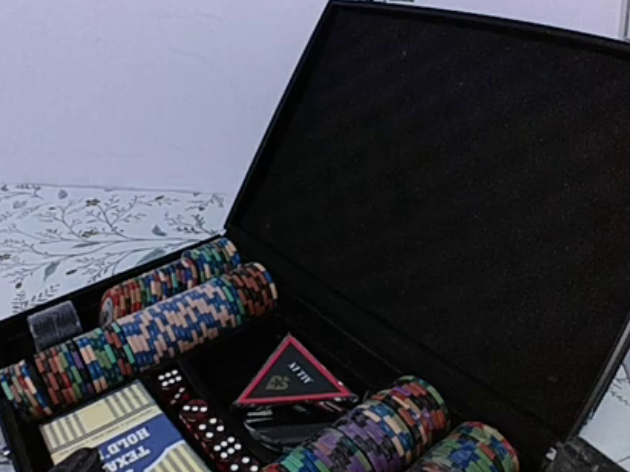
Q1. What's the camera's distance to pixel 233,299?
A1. Close to 0.324 metres.

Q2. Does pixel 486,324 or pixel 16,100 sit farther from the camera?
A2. Pixel 16,100, it's more distant.

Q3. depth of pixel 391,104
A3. 0.328 metres, roughly.

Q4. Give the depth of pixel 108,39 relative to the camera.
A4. About 0.491 metres from the camera.

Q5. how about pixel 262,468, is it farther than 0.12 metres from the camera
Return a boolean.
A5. true

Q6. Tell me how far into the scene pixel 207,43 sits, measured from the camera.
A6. Depth: 0.475 metres.

